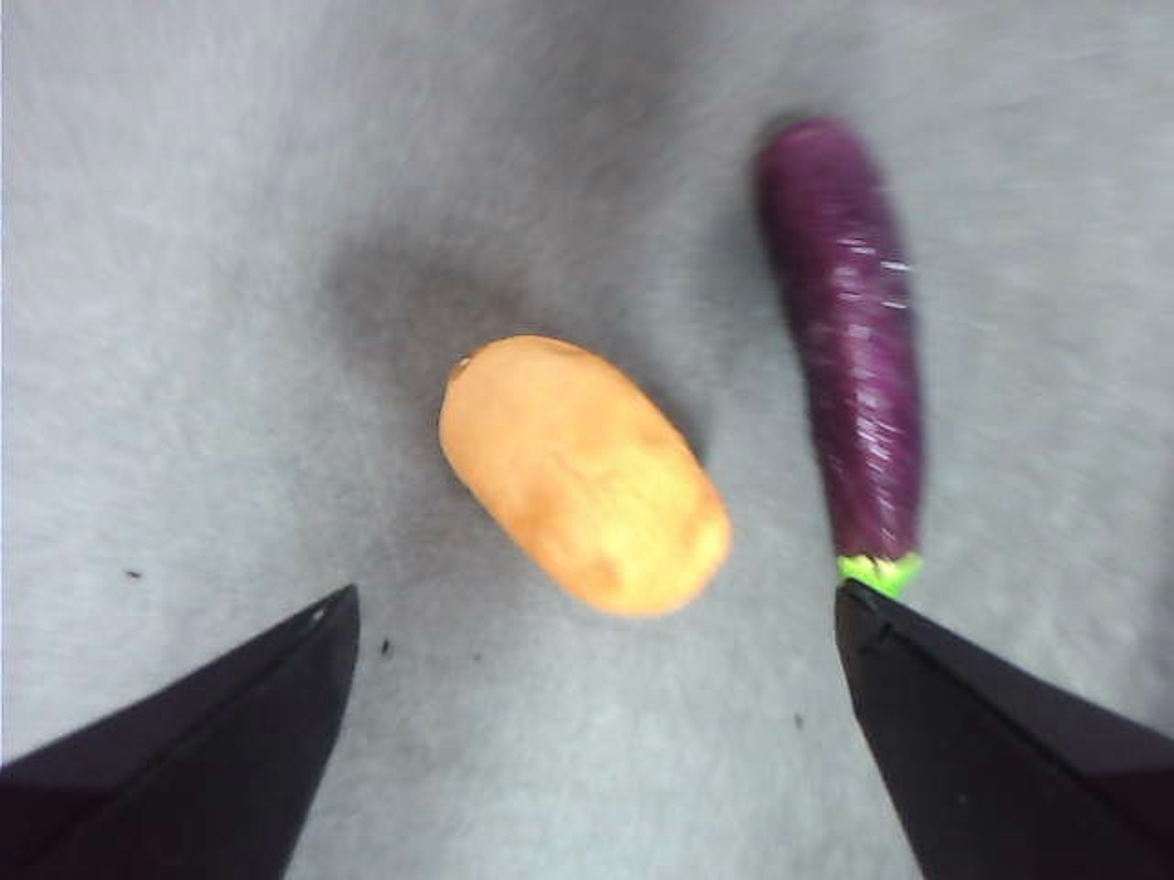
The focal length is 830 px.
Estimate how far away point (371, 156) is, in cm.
25.8
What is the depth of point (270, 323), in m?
0.250
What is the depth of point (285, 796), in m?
0.106
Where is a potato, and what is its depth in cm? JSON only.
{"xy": [584, 472], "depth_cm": 21.8}
